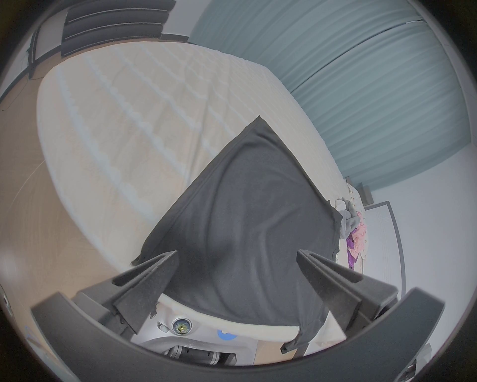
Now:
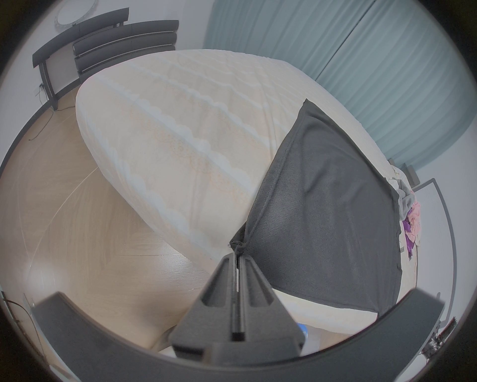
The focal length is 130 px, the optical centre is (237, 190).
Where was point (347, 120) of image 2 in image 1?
[307, 138]
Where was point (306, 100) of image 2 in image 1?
[258, 117]
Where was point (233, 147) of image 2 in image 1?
[144, 177]
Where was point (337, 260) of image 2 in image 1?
[238, 284]
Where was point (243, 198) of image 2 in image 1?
[143, 227]
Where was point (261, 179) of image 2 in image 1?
[164, 210]
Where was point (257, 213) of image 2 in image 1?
[152, 242]
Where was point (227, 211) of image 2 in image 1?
[128, 238]
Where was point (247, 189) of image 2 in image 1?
[148, 220]
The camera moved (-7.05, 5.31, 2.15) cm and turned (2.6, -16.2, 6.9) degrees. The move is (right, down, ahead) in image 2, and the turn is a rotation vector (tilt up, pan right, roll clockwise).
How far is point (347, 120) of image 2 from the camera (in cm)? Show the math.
Same point in image 1: (307, 138)
Lens distortion: too large to triangulate
Estimated depth ≈ 52.4 cm
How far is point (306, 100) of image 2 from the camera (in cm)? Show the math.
Same point in image 1: (258, 117)
Lens distortion: too large to triangulate
Estimated depth ≈ 31.2 cm
